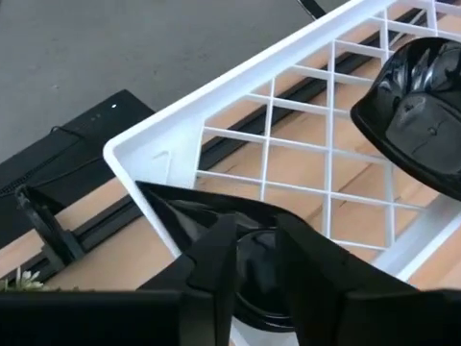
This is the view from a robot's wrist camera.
- How far off is the black plate @ column 255, row 279 from the hand's fingertips? Use mm. Leave out the unit.
= 27
